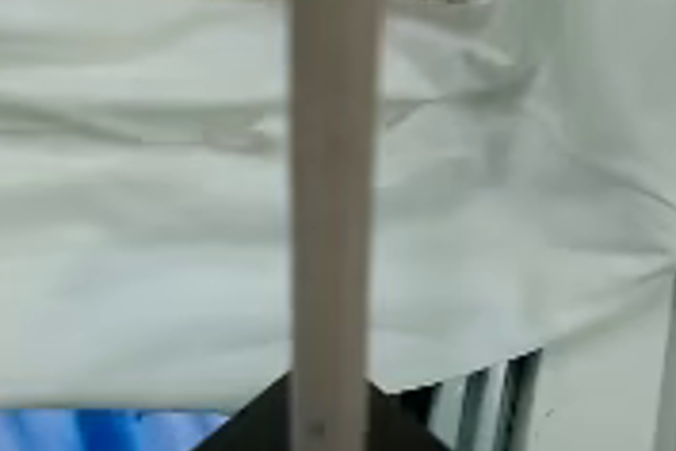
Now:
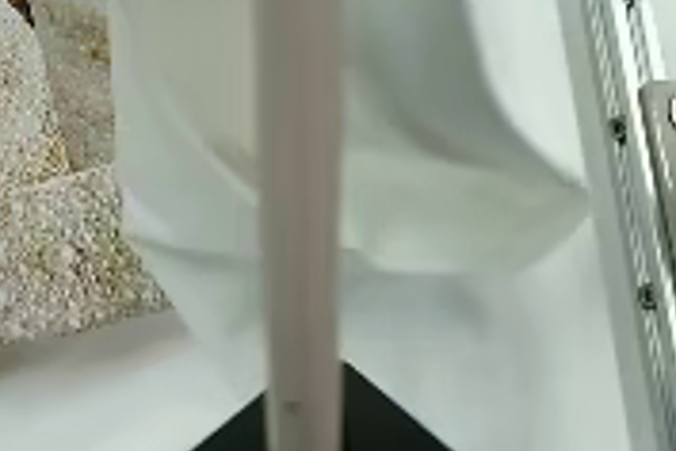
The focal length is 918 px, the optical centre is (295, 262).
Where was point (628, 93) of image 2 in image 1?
out of view
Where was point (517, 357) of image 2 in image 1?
[605, 107]
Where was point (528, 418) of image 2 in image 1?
[602, 153]
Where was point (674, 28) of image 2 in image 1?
out of view
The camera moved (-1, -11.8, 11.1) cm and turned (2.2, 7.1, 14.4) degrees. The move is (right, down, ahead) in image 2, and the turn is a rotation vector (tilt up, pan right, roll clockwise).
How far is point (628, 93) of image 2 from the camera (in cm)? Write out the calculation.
Match in image 1: out of view, so can't triangulate
Depth ≈ 36.7 cm
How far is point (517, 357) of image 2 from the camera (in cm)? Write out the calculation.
Match in image 1: (605, 107)
Lens distortion: small
With the camera's turn undone = (605, 107) rotated by (-2.2, -7.1, -14.4) degrees = (441, 91)
Shift in y = 91 − 357 = -266 px
Pixels from centre = 91 − 262 = -171 px
Depth = (focal length × move down − pixels from centre × move ahead) ÷ shift = (918 × (-11.8) − (-171) × 11.1) ÷ (-266) = (-10832.4 − (-1898.1)) ÷ (-266) = -8934.3 ÷ (-266) = 33.6 cm
